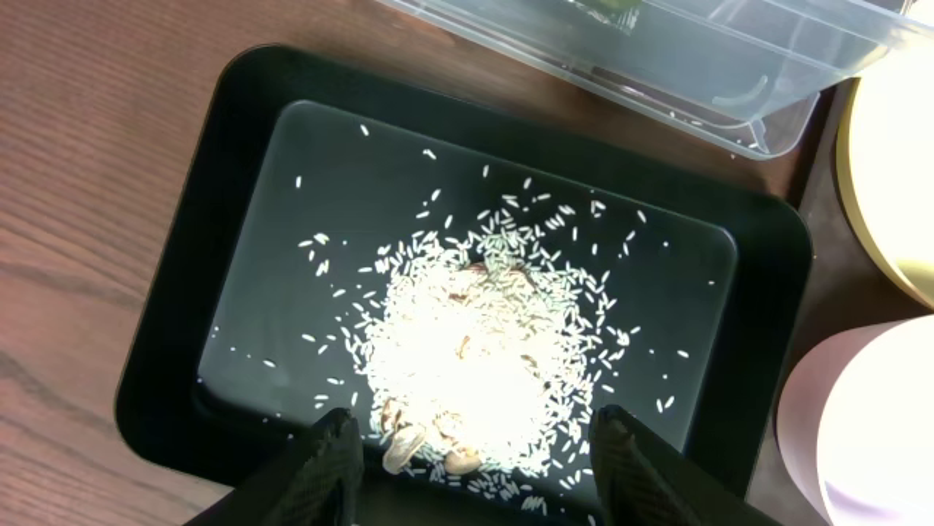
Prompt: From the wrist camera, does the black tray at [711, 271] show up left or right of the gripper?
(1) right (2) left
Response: (1)

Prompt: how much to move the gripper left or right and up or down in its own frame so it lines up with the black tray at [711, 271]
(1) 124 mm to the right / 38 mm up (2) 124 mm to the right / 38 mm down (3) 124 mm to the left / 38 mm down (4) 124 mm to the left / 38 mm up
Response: (2)

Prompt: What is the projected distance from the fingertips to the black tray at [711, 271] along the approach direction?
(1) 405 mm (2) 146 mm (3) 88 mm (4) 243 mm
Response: (2)

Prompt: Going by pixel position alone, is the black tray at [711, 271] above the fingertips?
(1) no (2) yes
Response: (2)

